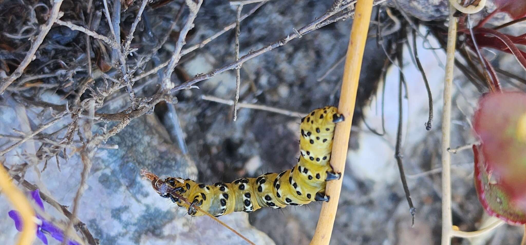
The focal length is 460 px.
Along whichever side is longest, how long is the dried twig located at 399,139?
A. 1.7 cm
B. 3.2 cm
B
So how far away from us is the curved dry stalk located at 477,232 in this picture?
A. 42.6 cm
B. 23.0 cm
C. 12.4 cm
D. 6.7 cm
D
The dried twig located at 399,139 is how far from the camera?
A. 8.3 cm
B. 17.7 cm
A
